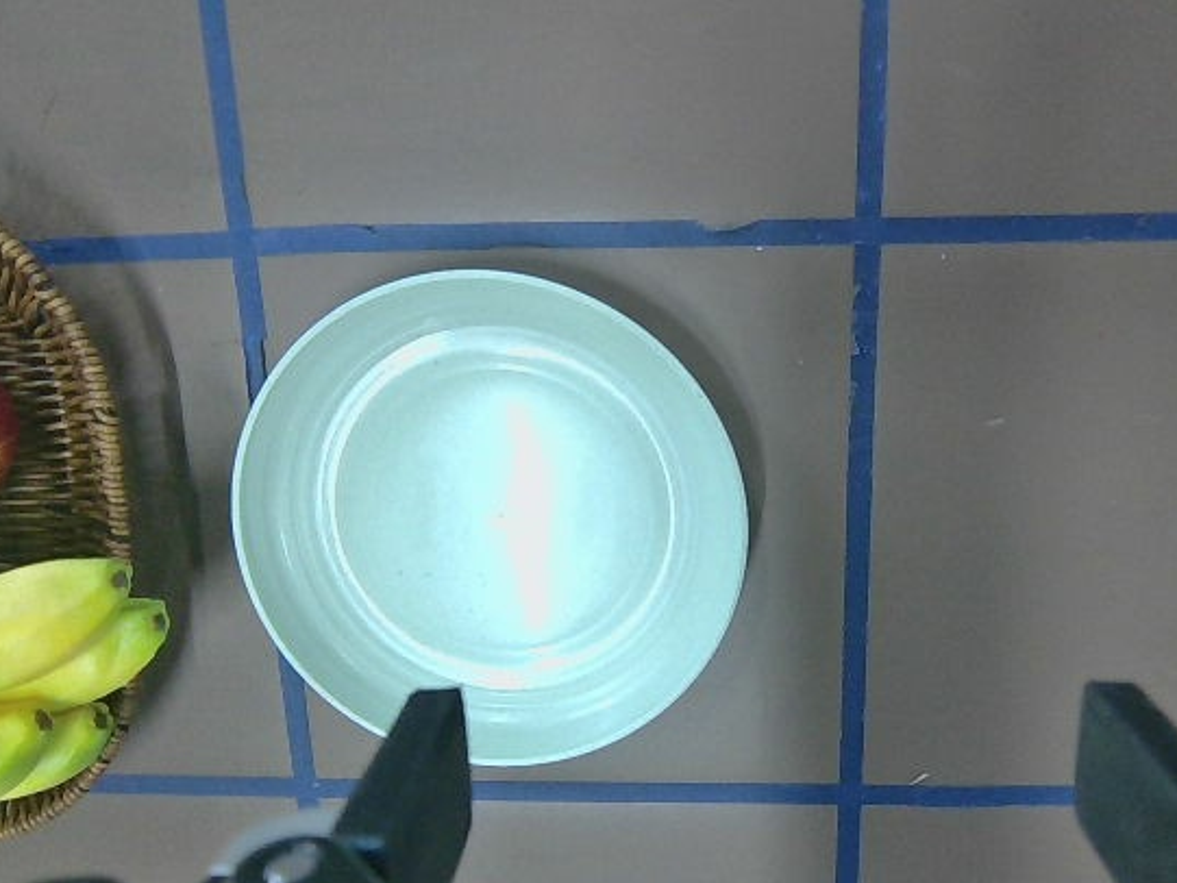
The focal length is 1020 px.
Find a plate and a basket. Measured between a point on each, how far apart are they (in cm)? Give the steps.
Plate: at (490, 486), depth ≈ 40.7 cm
Basket: at (59, 507), depth ≈ 41.6 cm
Gap in the image plane ≈ 17.9 cm
Depth gap = 41.6 − 40.7 = 0.9 cm
Distance = √(gap in the image plane² + depth gap²) = √(17.9² + 0.9²) = 17.9 cm
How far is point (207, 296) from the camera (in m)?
0.398
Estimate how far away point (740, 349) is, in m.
0.394
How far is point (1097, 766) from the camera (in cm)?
13.9
